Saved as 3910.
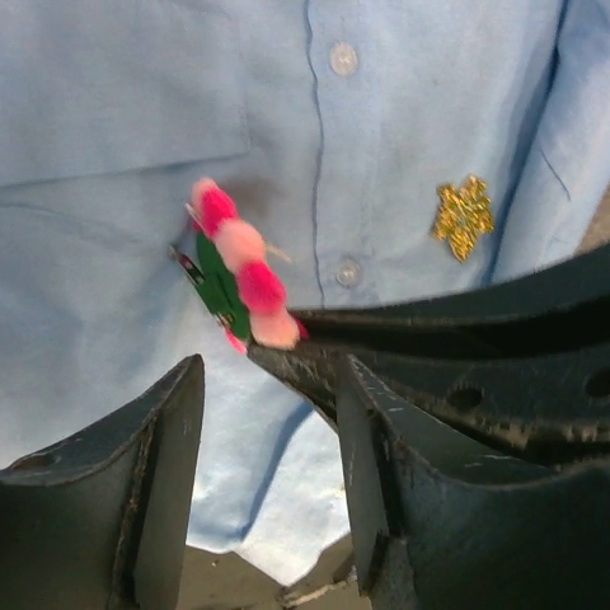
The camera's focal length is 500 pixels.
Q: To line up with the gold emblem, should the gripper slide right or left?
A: right
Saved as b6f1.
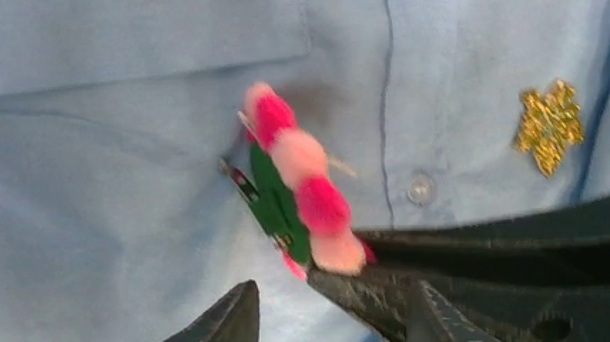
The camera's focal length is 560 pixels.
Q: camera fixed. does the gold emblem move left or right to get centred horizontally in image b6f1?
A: left
